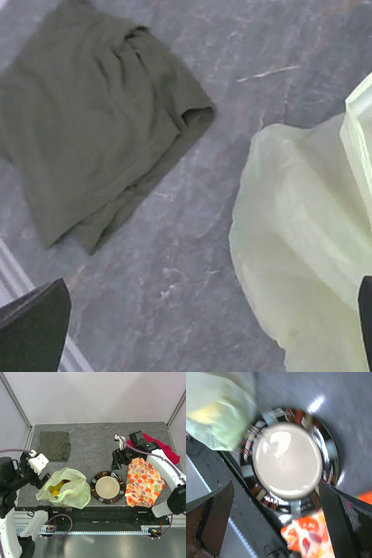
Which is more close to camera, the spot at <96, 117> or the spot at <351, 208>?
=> the spot at <351, 208>
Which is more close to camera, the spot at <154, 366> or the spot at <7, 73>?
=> the spot at <154, 366>
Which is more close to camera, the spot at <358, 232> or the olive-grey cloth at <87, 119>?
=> the spot at <358, 232>
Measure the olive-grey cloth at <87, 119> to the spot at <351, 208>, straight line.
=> 40.0 cm
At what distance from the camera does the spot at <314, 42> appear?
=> 53.2 cm
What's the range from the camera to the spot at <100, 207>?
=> 59.1 cm
